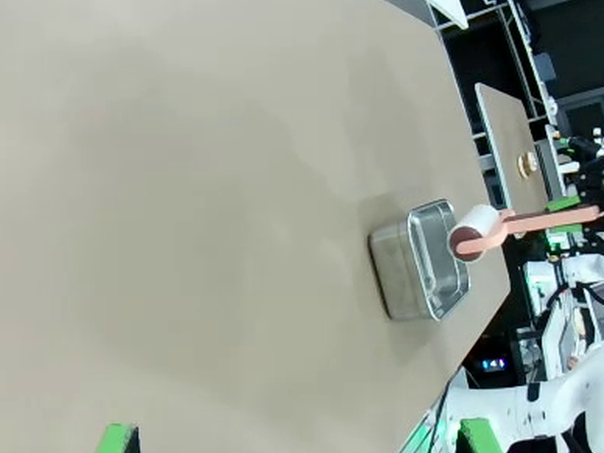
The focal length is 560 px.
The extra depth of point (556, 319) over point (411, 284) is 1.67 m.
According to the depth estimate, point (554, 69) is 4.36 m from the camera.
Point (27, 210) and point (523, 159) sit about 2.40 m from each other.
